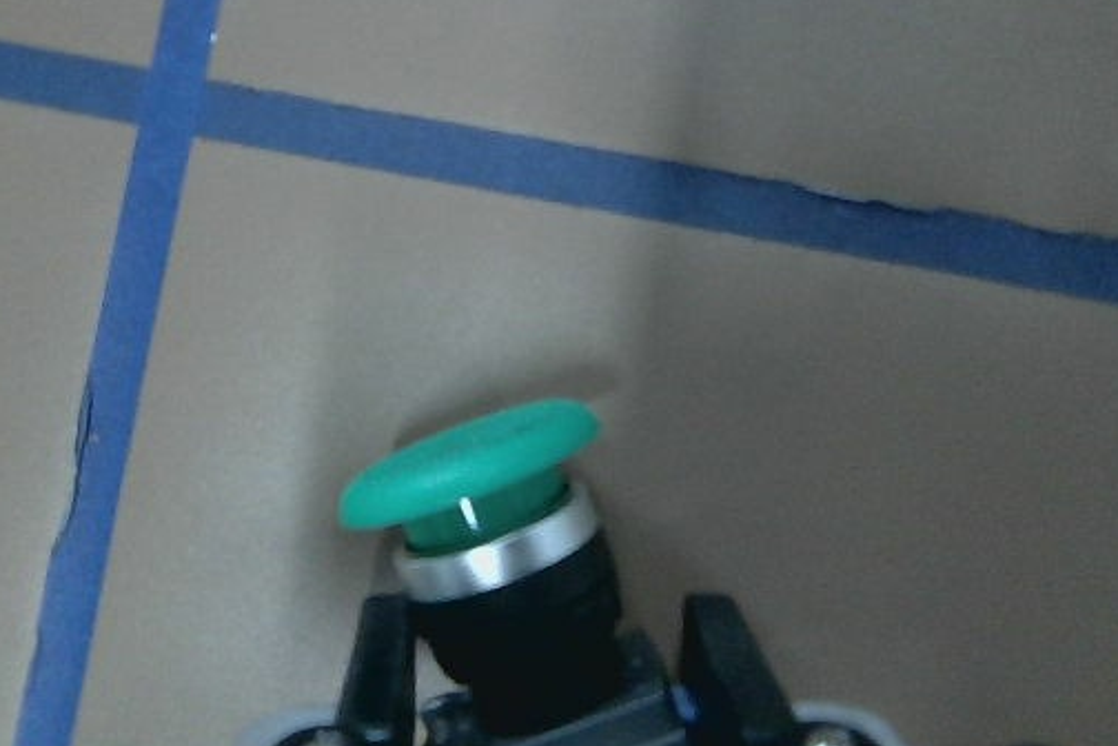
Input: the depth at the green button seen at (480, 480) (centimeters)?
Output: 13.5 cm.
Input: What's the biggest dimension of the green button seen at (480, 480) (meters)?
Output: 0.034 m.
